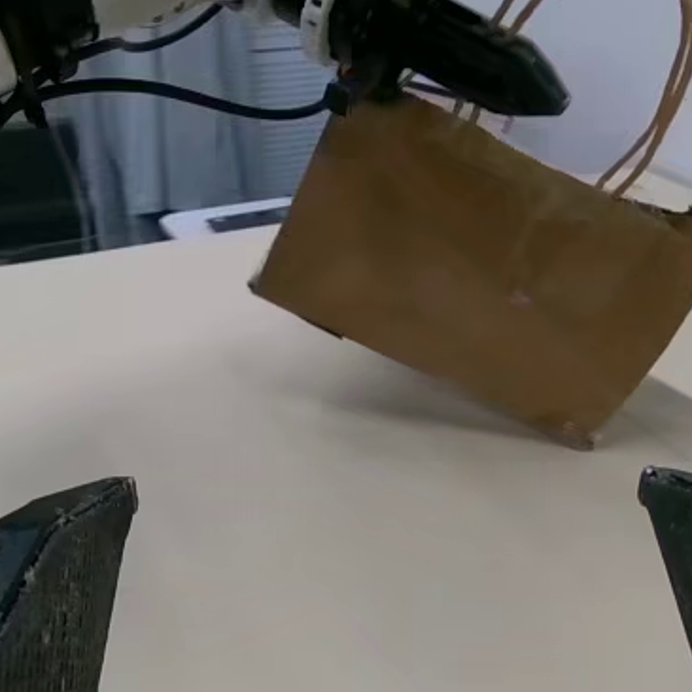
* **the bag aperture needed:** 11.7cm
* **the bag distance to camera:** 37.1cm
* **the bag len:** 19.8cm
